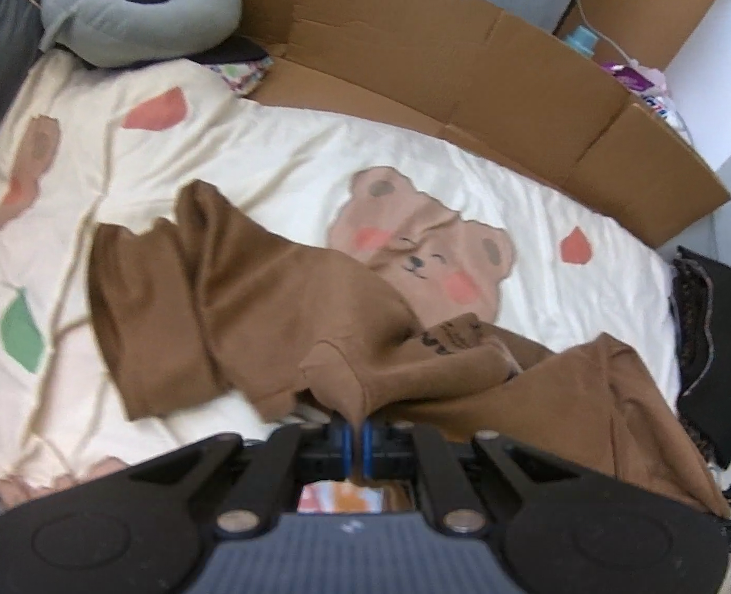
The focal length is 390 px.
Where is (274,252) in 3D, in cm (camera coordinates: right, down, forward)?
(-8.1, -4.0, 33.0)

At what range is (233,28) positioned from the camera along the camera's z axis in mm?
400

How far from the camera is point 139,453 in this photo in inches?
9.52

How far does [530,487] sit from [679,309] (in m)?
0.600

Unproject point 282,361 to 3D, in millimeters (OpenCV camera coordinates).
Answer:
(-66, 51, 295)

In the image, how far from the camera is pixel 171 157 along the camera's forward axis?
34.4 cm

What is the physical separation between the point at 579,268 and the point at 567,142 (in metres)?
0.204

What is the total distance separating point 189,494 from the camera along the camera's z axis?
0.196 feet

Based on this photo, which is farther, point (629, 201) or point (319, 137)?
point (629, 201)

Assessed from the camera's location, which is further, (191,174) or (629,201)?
(629,201)

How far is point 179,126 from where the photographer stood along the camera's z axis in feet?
1.151

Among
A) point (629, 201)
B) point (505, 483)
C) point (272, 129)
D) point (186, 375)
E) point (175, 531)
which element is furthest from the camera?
point (629, 201)

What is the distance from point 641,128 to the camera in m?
0.398

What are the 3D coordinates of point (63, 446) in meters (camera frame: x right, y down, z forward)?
(-0.246, 0.118, 0.219)

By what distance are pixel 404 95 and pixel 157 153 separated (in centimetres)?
38.4

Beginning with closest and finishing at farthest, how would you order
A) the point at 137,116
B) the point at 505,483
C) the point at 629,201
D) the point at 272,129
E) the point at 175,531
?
1. the point at 175,531
2. the point at 505,483
3. the point at 137,116
4. the point at 272,129
5. the point at 629,201

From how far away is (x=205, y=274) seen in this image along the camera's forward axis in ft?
0.940

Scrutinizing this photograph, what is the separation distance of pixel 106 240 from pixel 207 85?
0.233 m

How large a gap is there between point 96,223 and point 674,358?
76.2cm

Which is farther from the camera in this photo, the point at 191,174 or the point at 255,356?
the point at 191,174

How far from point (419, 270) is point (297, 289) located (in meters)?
0.129

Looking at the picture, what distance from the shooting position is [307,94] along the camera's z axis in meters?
0.508

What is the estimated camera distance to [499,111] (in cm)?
50.6
